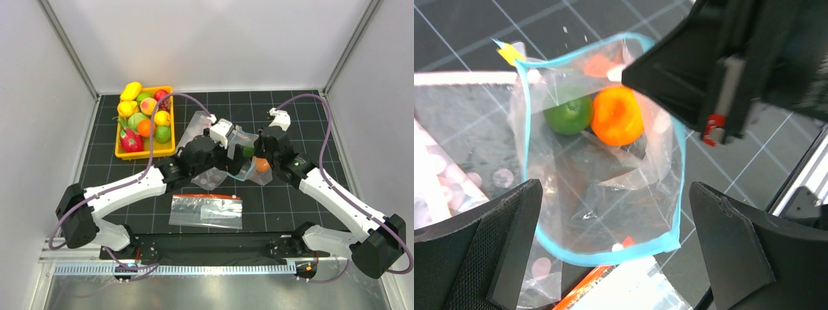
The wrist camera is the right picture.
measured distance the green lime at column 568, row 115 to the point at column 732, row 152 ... 28.9 cm
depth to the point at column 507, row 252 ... 10.4 cm
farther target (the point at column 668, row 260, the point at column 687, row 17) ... The point at column 668, row 260
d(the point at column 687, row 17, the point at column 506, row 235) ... 13.4 cm
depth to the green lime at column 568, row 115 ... 32.6 cm
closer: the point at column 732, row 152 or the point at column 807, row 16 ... The point at column 807, row 16
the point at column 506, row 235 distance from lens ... 10.2 cm
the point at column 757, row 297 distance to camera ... 8.0 cm
